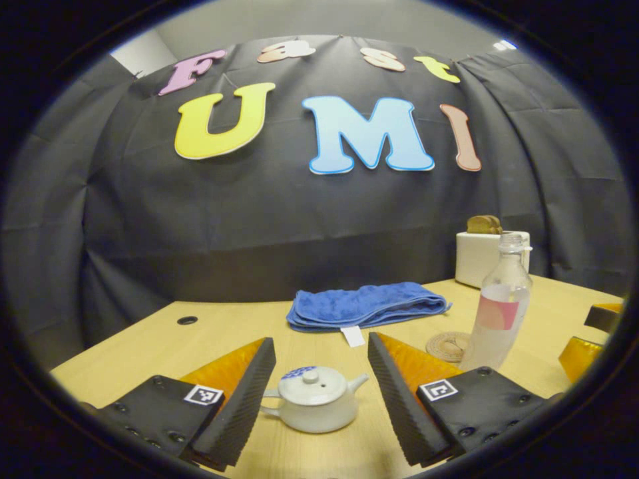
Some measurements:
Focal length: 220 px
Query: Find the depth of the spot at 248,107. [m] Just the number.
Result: 0.534
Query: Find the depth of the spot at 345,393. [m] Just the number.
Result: 0.144
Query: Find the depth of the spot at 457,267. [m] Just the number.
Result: 0.563
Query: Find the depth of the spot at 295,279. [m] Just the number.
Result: 0.590
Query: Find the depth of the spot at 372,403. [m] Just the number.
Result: 0.174
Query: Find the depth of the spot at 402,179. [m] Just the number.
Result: 0.592
